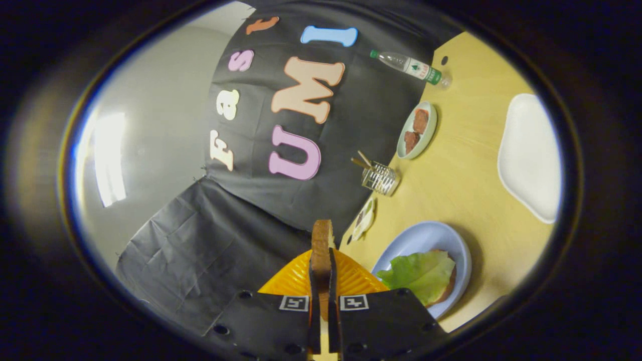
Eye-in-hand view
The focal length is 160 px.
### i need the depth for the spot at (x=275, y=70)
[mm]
660 mm.

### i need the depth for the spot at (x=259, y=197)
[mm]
1105 mm.

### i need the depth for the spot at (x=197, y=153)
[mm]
1206 mm.

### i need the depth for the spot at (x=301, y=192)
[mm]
1003 mm.

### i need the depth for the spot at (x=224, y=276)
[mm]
609 mm.

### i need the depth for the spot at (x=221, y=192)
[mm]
1118 mm.

